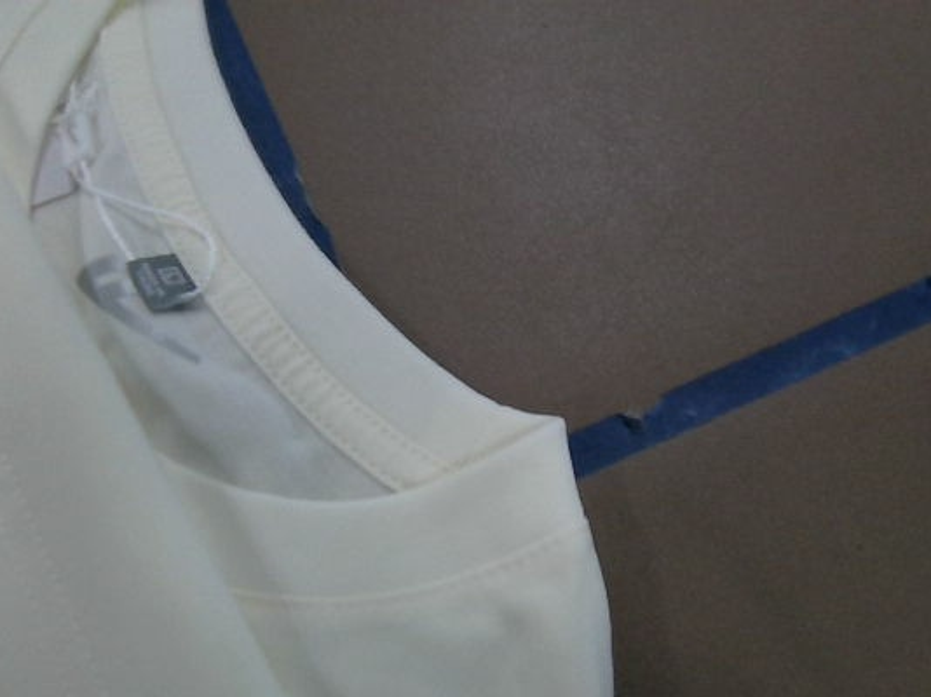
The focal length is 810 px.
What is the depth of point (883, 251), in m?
0.190
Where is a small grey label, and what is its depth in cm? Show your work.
Pixel: (164, 286)
Opposite edges: (140, 292), (184, 267)
Apparent size = sqrt((184 - 140)^2 + (292 - 267)^2) = 51 px
Actual size: about 1.2 cm
Distance from the camera = focal length * actual size / apparent size = 810 * 1.2 / 51 = 19.1 cm
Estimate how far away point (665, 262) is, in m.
0.191
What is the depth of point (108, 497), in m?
0.171
